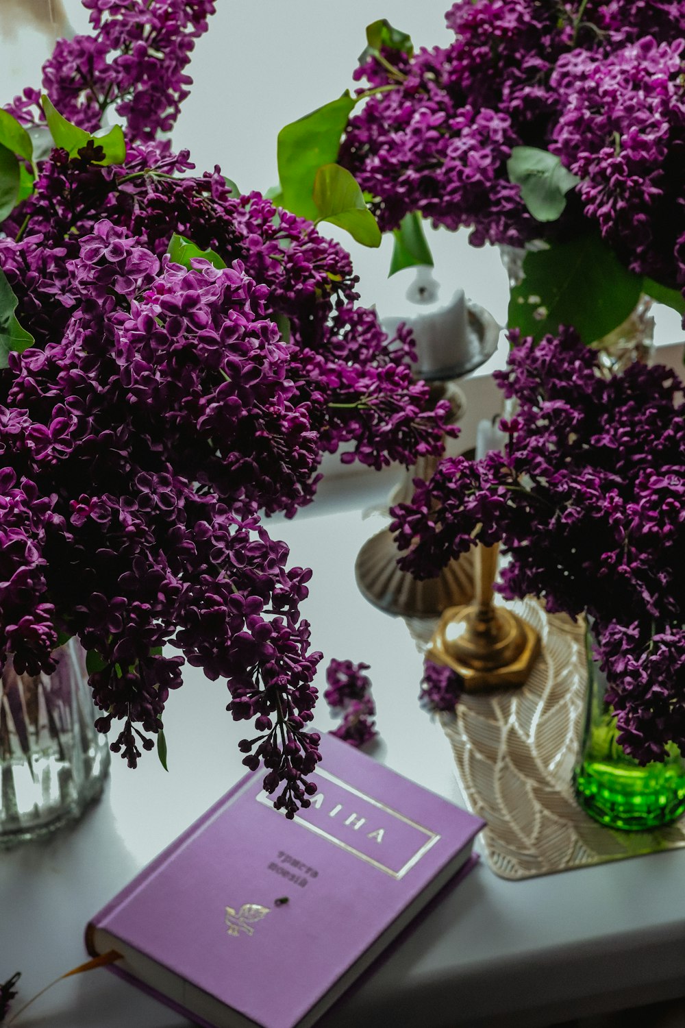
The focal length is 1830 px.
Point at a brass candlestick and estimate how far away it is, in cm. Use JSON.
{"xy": [485, 637], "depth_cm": 128.9}
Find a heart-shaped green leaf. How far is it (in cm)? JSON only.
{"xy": [574, 290], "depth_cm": 109.4}
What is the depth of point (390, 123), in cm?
114.3
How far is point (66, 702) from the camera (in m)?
1.169
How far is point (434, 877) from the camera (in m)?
1.133
